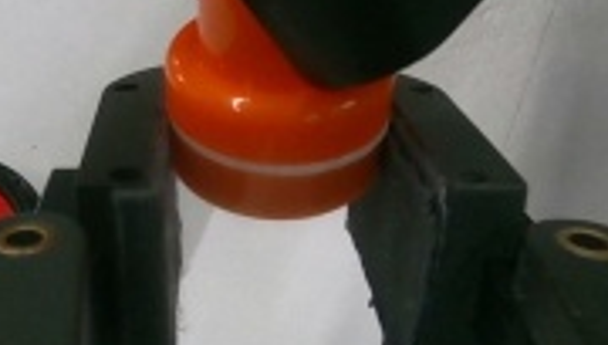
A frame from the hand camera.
the point at (126, 126) vs the point at (292, 339) nearer: point at (126, 126)
viewer distance to the point at (545, 339) (centimeters): 7.3
camera depth of the orange stamp located at (278, 140) (centimeters): 9.0
